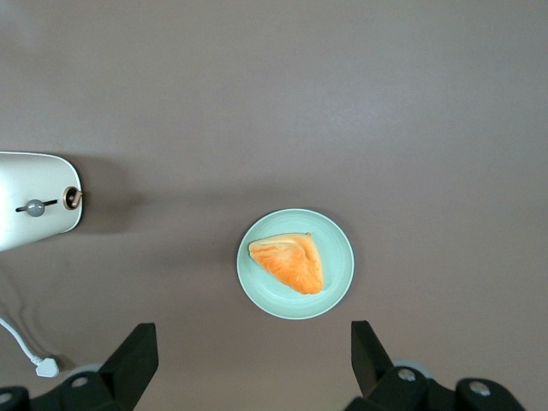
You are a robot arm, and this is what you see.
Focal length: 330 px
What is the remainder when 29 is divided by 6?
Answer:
5
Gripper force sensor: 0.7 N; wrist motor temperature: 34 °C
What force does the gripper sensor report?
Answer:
0.7 N
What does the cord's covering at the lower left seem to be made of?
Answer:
It seems to be made of white plastic or rubber.
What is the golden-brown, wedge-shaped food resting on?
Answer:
It is resting on a round, pale green plate.
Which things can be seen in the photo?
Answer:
A slice of bread or pastry on a plate, part of a white appliance, a white plug on a cord, and black gripper parts.
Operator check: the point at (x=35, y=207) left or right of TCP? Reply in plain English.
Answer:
That's left.
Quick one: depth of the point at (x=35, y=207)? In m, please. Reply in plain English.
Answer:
Around 0.450 m.
